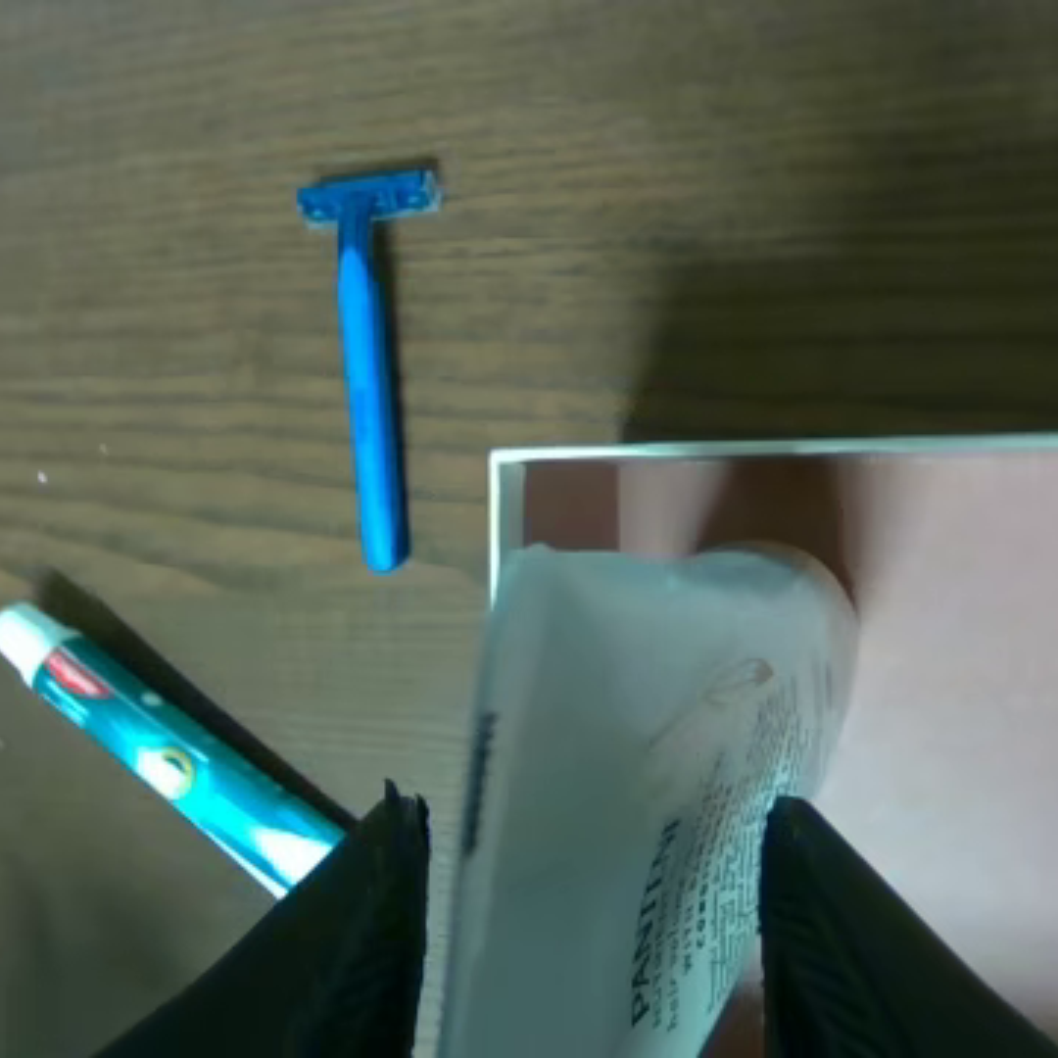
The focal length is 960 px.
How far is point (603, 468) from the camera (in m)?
0.266
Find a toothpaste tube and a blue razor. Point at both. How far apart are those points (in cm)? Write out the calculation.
Toothpaste tube: pixel (254, 818), depth ≈ 28.5 cm
Blue razor: pixel (345, 204), depth ≈ 27.0 cm
Difference in the image plane ≈ 18.2 cm
Depth difference = 28.5 - 27.0 = 1.5 cm
Total distance = √(difference in the image plane² + depth difference²) = √(18.2² + 1.5²) = 18.3 cm
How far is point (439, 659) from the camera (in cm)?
28.2
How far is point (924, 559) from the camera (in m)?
0.244
